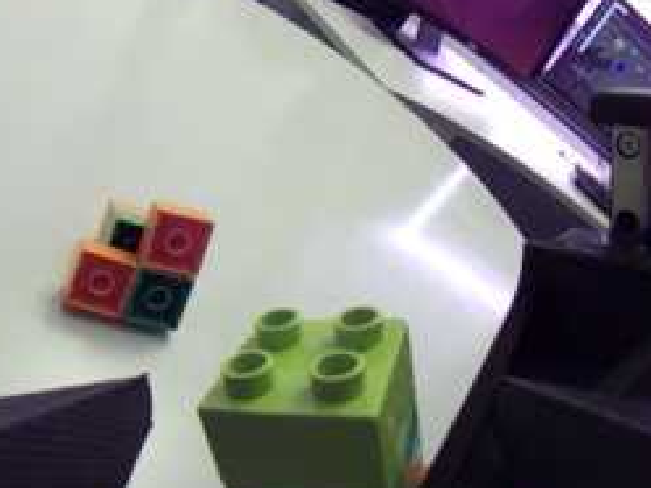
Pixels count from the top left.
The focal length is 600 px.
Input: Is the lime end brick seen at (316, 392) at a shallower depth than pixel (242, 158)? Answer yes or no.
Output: yes
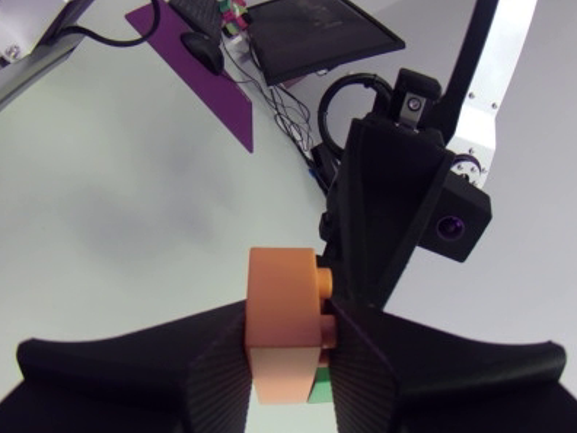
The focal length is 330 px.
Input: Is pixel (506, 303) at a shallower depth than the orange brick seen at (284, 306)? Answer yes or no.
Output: no
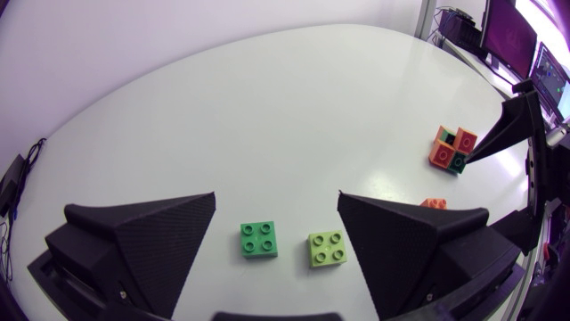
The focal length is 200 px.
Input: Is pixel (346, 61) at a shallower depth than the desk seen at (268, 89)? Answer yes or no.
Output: no
